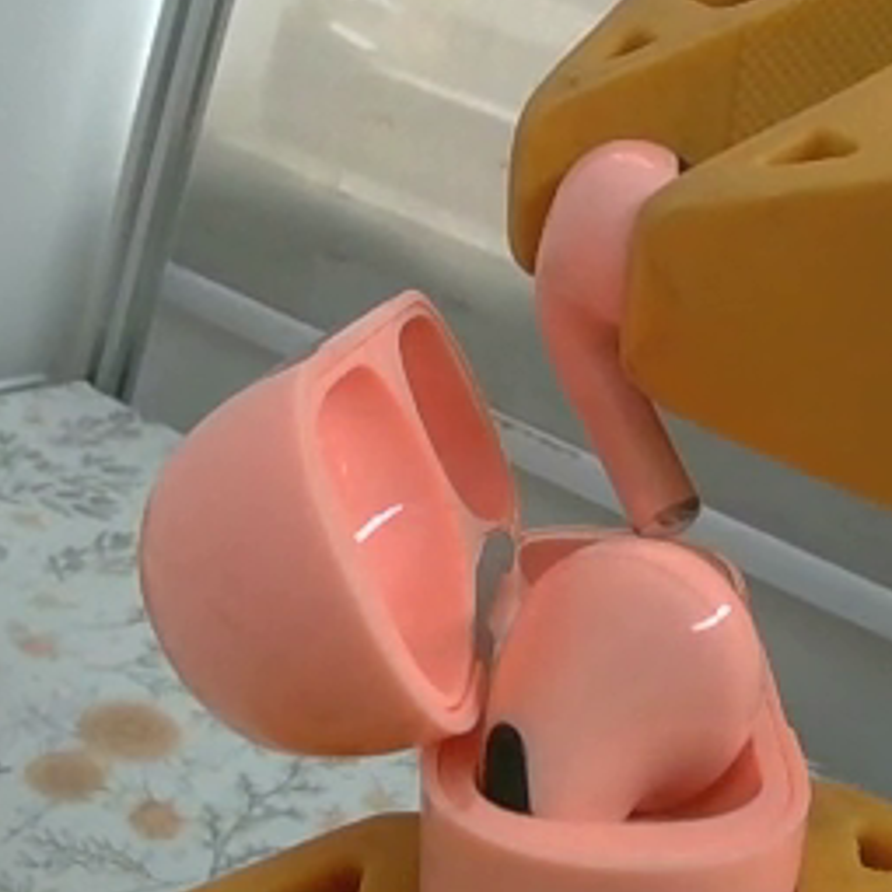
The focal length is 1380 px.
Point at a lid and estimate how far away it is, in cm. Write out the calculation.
Location: (306, 540)
Edge pixels: (256, 383), (428, 743)
Apparent span = √((428 − 256)² + (743 − 383)²) = 399 px
Physical span ≈ 2.1 cm
Distance from the camera = focal length × physical span ÷ apparent span = 1380 × 2.1 ÷ 399 = 7.3 cm
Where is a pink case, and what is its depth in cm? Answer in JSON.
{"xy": [603, 872], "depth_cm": 6.6}
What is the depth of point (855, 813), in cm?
8.6
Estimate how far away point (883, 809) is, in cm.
8.8
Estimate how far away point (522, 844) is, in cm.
6.7
